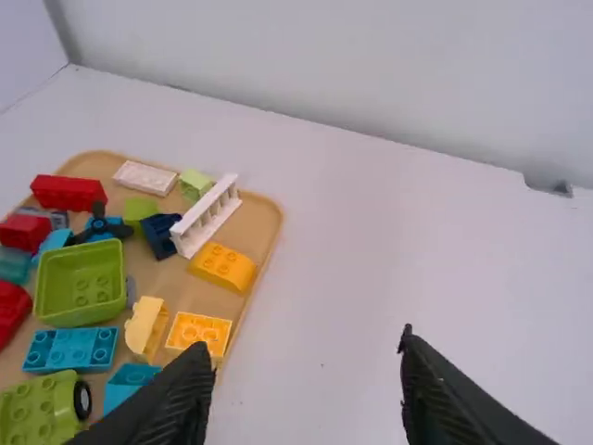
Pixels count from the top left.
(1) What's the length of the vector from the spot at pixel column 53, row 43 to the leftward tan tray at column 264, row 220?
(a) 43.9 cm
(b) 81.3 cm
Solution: (a)
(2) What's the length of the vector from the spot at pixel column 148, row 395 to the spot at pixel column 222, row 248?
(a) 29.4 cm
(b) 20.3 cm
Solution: (a)
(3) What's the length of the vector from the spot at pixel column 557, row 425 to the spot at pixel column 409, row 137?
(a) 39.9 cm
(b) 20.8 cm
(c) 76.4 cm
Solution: (a)
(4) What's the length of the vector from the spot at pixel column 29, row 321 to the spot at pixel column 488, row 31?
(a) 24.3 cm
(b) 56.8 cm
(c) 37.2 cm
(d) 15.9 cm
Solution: (b)
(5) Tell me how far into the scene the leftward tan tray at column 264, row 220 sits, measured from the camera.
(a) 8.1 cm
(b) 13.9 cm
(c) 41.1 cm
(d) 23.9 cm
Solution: (c)
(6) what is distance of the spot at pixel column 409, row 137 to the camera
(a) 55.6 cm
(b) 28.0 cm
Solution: (a)
